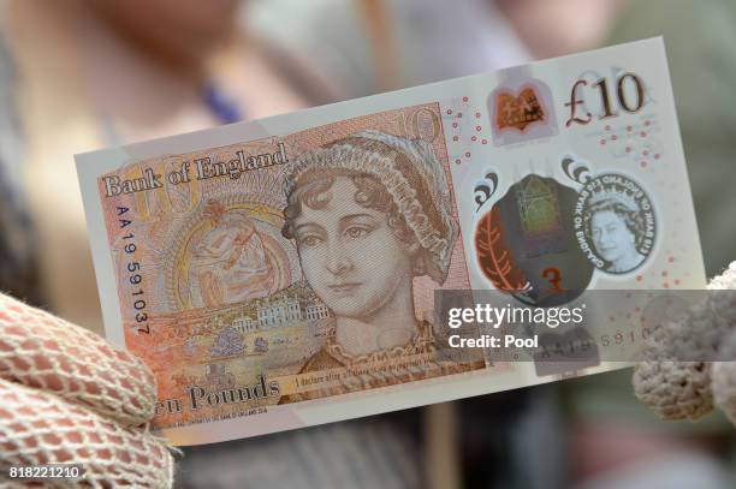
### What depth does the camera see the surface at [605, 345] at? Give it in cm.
Approximately 27.1 centimetres.

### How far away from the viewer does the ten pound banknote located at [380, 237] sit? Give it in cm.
Estimated at 27.2 centimetres.

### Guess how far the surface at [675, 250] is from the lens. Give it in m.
About 0.270 metres from the camera.

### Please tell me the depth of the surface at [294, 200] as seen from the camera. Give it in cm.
The camera is 27.3 centimetres from the surface at [294, 200].

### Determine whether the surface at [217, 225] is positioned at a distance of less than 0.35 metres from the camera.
Yes

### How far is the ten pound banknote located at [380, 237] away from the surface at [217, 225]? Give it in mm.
Roughly 36 millimetres in a straight line.

